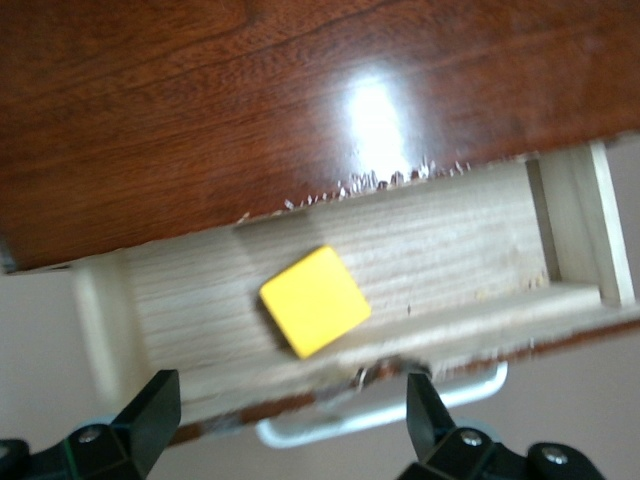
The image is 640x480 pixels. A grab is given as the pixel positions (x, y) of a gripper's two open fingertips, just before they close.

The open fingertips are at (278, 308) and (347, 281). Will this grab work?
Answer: No

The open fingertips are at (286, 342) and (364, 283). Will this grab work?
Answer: Yes

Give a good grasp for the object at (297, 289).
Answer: [[266, 324], [359, 264]]

